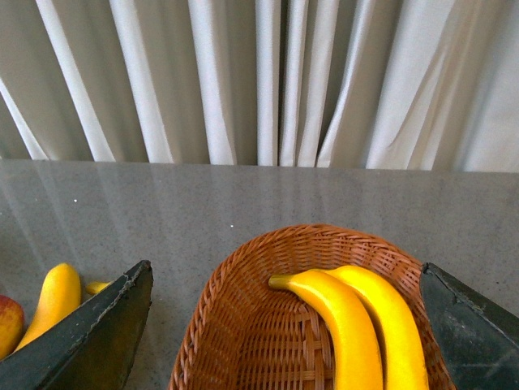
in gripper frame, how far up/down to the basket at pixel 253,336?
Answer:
0.216 metres down
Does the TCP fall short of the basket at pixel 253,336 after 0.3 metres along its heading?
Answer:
no
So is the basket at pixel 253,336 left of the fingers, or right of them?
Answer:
left
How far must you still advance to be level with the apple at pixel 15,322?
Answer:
0.130 metres
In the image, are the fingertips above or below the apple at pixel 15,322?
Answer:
above
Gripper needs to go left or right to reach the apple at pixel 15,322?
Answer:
left
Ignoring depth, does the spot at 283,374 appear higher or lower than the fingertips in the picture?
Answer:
lower
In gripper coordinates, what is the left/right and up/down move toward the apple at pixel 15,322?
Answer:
0.243 metres left and 0.187 metres down
